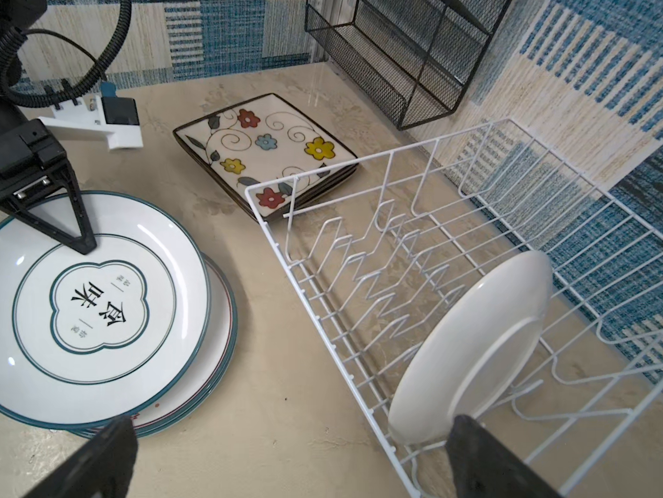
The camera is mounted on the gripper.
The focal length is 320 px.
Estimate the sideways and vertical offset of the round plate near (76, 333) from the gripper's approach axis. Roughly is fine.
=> 8 in to the left; 4 in down.
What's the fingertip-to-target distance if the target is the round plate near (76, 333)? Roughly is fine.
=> 12 in.
